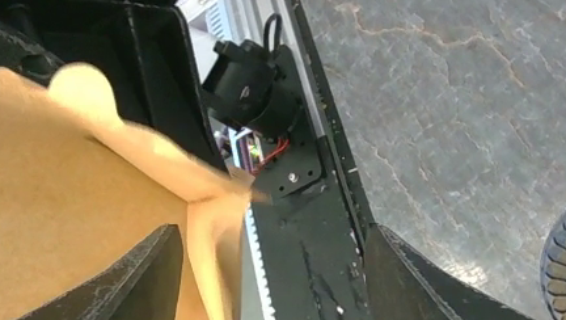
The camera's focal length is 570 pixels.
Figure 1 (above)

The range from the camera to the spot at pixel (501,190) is 51.3 cm.
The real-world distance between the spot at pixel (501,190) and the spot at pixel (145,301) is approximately 46.3 cm.
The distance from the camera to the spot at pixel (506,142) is 52.4 cm.
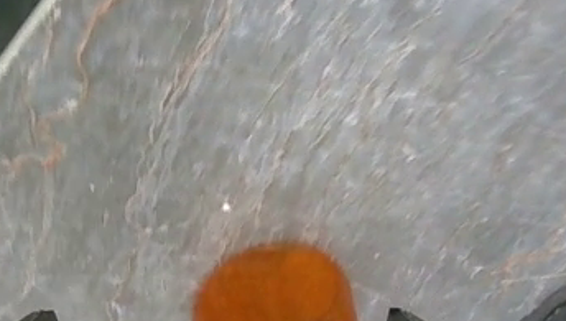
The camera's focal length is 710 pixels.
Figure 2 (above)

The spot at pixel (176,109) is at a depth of 31.6 cm.
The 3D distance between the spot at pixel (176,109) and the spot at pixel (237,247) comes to 9.0 cm.
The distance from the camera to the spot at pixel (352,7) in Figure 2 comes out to 31.1 cm.
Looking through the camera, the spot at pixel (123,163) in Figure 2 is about 32.5 cm away.
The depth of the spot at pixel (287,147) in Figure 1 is 66.4 cm.
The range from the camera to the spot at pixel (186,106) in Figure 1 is 21.5 cm.
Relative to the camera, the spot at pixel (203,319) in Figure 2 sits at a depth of 37.6 cm.
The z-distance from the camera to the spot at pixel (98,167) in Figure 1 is 17.4 cm.
